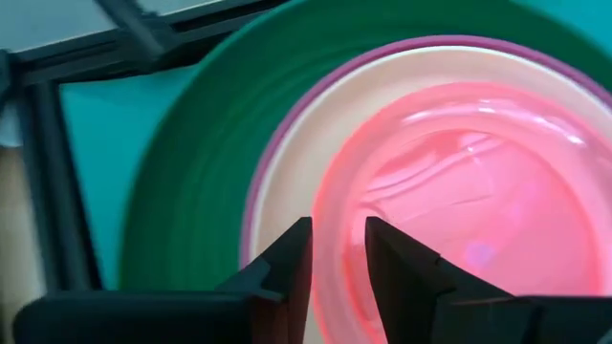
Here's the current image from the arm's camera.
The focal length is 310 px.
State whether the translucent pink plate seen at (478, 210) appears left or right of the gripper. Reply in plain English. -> For alignment with the translucent pink plate seen at (478, 210), the direction of travel is right.
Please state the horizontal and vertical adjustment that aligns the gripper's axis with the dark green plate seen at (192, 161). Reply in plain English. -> Before approaching the dark green plate seen at (192, 161), the arm must first move 68mm to the left and 9mm up.
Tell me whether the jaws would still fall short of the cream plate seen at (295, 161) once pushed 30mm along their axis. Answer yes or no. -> yes
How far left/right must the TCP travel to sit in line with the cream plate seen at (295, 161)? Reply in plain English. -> The left/right displacement of the cream plate seen at (295, 161) relative to the tool tip is 16mm to the left.
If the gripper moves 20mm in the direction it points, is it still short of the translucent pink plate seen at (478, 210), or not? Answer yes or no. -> yes
